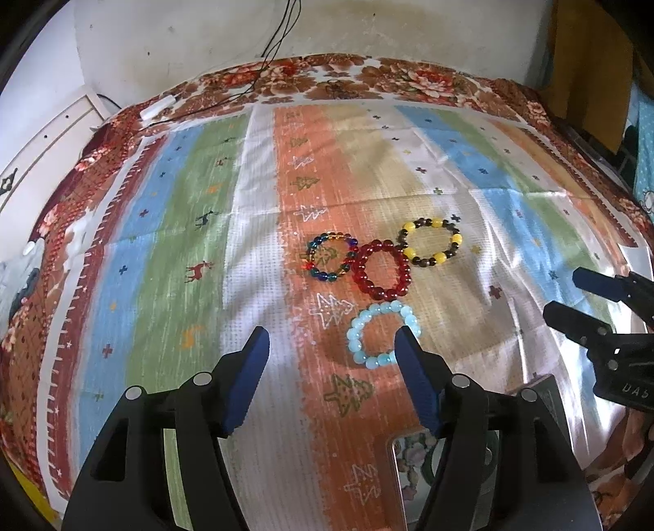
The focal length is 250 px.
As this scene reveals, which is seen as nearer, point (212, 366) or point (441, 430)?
point (441, 430)

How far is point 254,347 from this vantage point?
99mm

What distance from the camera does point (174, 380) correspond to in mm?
185

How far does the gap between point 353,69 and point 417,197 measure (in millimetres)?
688

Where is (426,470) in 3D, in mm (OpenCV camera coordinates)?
(76, 160, 142)

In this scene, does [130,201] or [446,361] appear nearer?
[446,361]

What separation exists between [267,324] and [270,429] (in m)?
0.10

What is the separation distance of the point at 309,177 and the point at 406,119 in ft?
1.12

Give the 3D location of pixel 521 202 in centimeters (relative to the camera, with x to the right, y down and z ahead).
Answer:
(33.6, -11.9, 34.0)

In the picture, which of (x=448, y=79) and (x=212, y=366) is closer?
(x=212, y=366)

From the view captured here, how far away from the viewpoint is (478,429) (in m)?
0.05

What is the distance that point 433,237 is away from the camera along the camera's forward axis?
29.2cm

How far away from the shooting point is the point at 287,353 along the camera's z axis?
0.689ft

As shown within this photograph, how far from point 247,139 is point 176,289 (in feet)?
1.12

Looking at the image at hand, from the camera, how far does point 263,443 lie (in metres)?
0.16

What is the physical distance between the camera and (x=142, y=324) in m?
0.22

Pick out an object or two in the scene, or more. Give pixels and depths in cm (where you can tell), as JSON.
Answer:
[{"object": "white plug", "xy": [157, 107], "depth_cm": 59.1}, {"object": "metal tin", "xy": [544, 392]}]

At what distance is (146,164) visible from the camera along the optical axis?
1.371 feet
